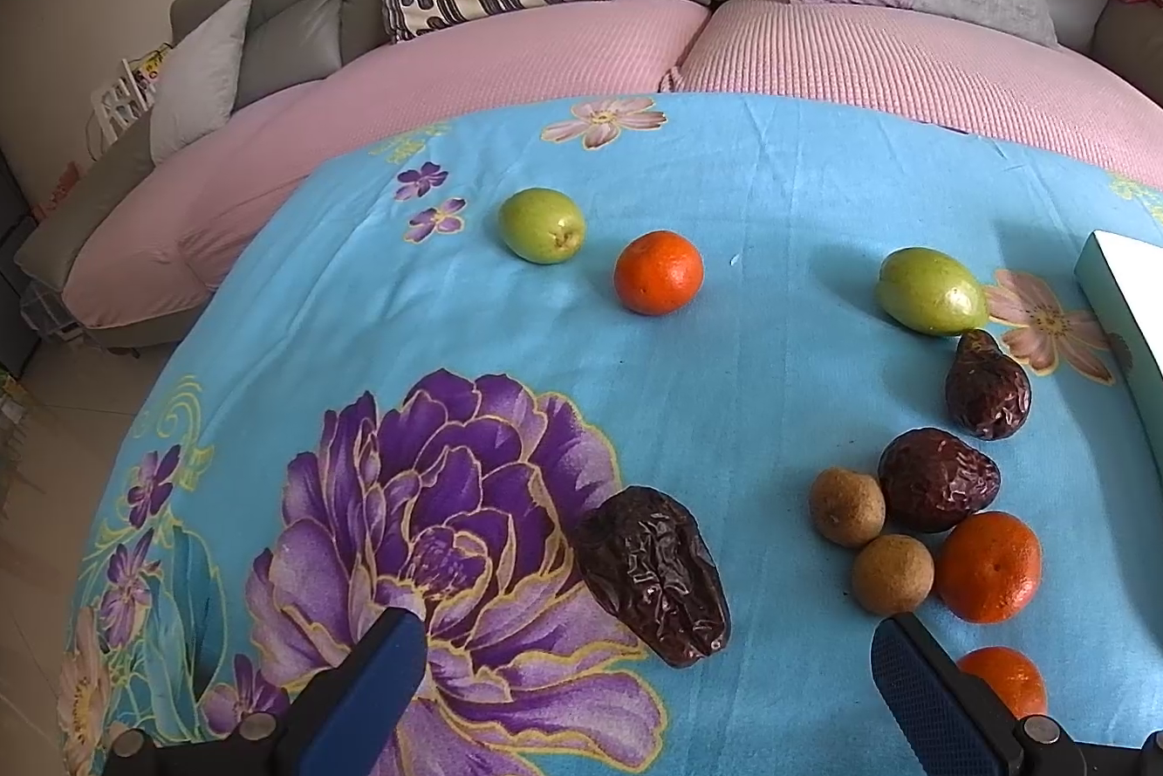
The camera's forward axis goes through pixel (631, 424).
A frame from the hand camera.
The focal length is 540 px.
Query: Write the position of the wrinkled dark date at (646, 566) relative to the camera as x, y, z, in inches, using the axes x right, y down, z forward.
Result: [0.0, 1.2, 5.7]
